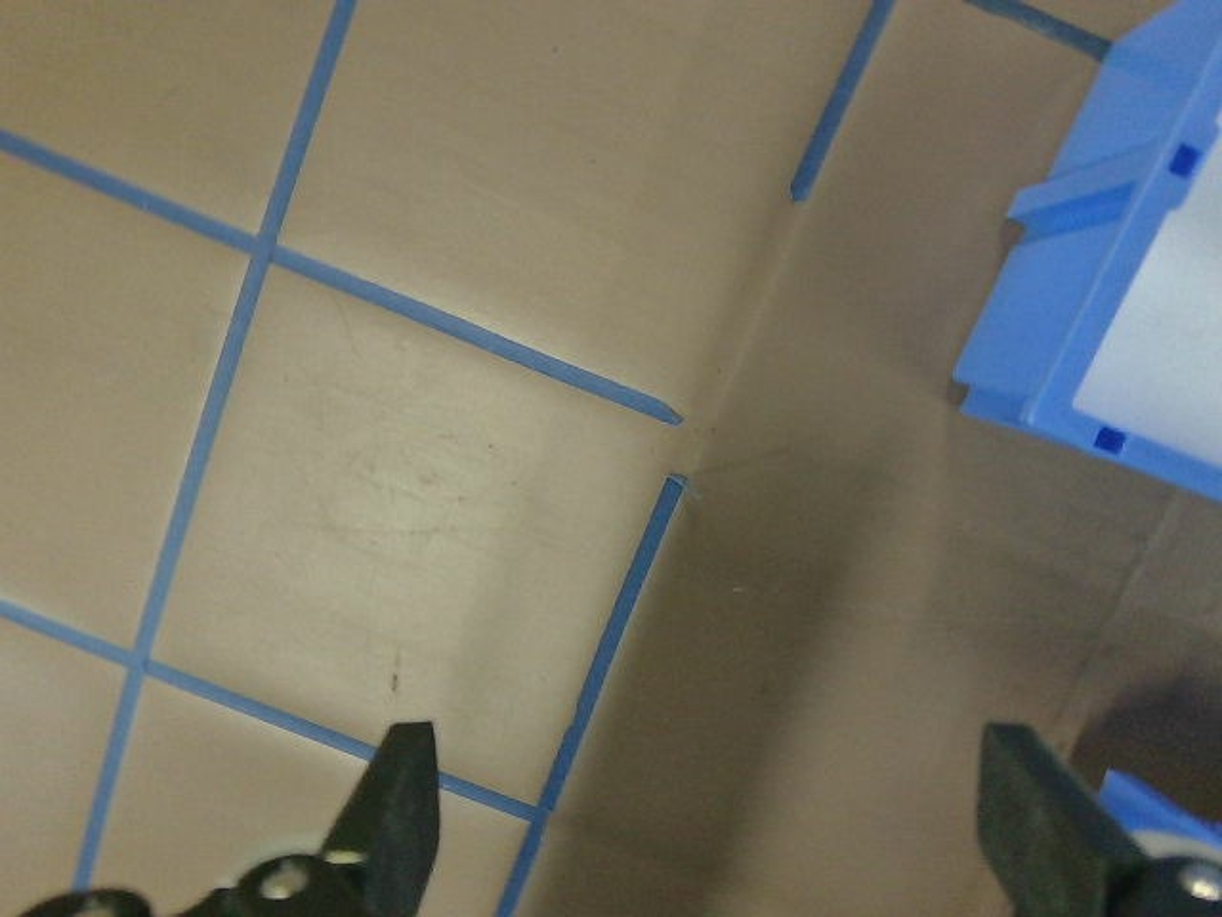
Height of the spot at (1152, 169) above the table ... 12.2 cm
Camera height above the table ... 45.1 cm
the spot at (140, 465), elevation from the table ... 0.0 cm
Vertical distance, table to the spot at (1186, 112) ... 12.6 cm
